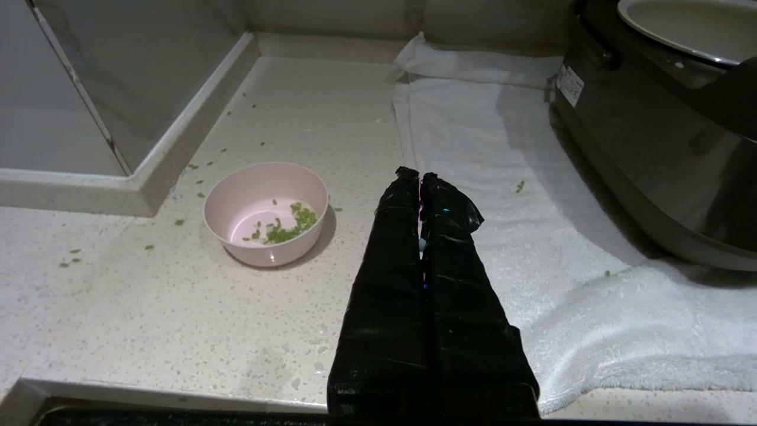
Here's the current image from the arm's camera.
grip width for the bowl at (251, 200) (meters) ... 0.119
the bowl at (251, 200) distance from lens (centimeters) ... 42.0
